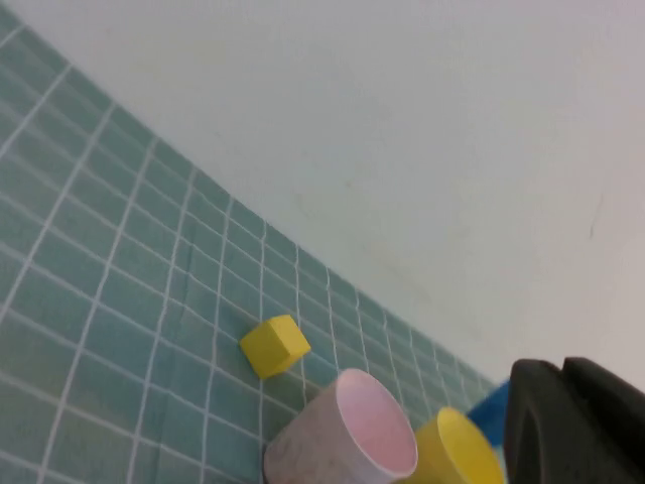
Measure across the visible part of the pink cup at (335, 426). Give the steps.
Physical size ~ 9.1 cm
Opposite edges: (287, 426), (409, 426)
Size in the image = 409 - 287 = 122 px
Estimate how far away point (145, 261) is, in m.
0.456
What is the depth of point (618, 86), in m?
0.622
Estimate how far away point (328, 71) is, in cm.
57.9
